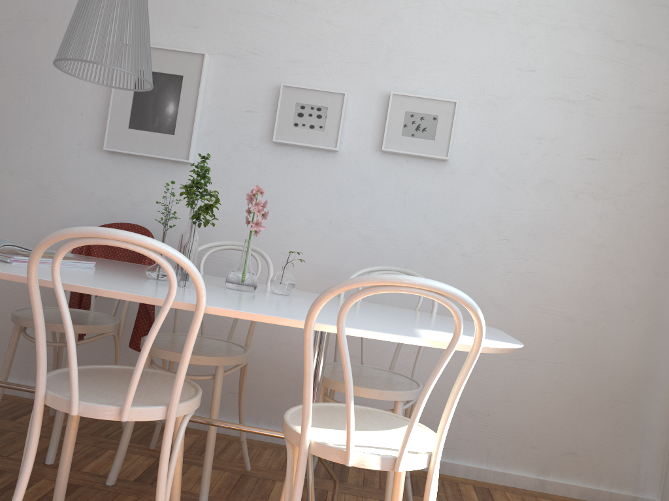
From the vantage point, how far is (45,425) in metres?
2.52

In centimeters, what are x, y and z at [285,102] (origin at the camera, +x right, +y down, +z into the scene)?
(-23, -74, 271)

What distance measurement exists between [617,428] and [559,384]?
32cm

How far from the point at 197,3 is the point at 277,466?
2.18 m

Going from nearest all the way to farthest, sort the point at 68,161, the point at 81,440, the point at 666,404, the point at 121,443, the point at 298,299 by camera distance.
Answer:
1. the point at 298,299
2. the point at 121,443
3. the point at 81,440
4. the point at 666,404
5. the point at 68,161

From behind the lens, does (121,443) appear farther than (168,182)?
No

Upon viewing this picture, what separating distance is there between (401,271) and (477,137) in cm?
79

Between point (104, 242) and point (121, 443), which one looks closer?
point (104, 242)

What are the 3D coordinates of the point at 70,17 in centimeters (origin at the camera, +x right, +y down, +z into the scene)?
(-129, -119, 283)

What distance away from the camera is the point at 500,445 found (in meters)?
2.68

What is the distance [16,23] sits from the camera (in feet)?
9.36

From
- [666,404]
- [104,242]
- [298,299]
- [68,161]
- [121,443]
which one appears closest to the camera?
[104,242]

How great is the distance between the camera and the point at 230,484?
2219 mm

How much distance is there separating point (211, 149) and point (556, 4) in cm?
174

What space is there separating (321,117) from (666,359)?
1921 millimetres

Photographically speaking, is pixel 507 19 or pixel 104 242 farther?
pixel 507 19

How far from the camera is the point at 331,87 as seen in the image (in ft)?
8.97

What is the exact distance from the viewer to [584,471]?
2654 mm

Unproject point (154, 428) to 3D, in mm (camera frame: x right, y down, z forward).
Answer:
(-835, 782, 2687)

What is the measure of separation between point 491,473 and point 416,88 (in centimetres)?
182

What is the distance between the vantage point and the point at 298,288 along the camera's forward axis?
2.75 m

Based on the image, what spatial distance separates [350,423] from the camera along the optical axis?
1247 mm

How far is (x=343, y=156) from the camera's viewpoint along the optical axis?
8.96 feet
